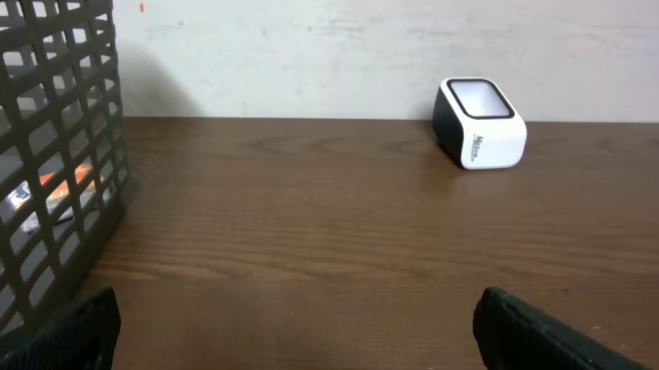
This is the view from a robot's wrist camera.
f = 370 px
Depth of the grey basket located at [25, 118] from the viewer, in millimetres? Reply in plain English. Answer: The grey basket sits 205 millimetres from the camera.
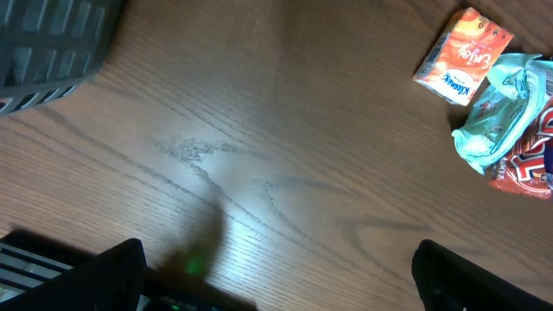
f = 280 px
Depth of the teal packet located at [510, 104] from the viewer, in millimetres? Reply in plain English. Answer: The teal packet located at [510, 104] sits 267 millimetres from the camera.
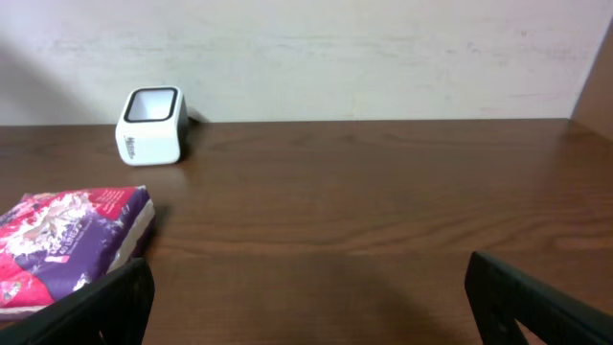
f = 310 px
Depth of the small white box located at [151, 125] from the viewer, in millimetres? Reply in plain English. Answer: The small white box sits 449 millimetres from the camera.
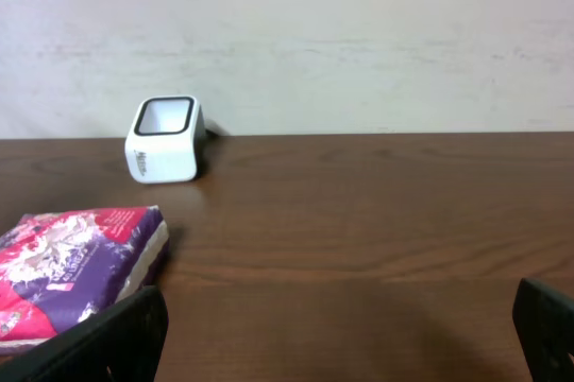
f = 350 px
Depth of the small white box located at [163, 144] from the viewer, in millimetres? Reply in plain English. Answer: The small white box sits 446 millimetres from the camera.
